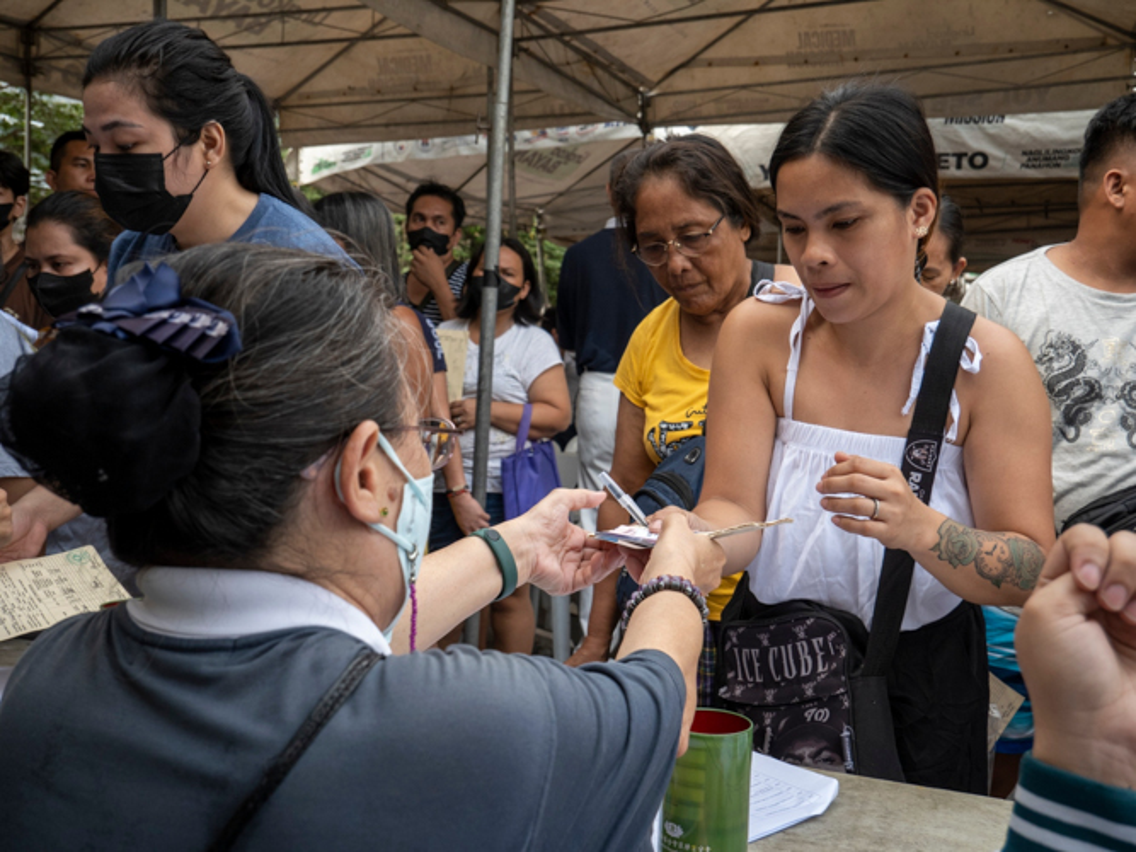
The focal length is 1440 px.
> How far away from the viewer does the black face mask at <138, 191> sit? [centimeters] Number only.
164.8
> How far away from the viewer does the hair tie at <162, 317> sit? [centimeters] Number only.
89.1
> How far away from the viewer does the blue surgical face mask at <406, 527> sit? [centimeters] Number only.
102.5
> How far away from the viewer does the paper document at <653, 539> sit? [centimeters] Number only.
125.4
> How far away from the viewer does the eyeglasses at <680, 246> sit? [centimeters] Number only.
182.9
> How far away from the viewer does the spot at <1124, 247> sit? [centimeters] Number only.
184.9
